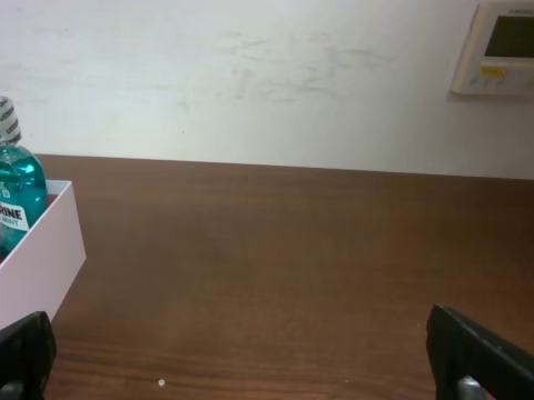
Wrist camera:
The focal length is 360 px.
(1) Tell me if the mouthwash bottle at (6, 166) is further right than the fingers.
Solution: No.
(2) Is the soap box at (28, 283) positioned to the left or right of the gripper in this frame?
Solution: Left.
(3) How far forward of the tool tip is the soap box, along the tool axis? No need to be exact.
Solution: Around 6in.
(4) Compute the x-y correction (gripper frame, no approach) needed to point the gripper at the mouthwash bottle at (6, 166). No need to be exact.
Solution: 7in to the left, 1in down.
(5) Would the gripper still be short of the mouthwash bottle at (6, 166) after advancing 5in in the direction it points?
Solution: Yes.
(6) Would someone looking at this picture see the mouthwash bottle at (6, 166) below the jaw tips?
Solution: No.
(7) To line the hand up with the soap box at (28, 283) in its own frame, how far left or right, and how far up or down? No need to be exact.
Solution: 6in to the left, 4in down.
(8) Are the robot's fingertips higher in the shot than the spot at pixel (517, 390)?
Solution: Yes.
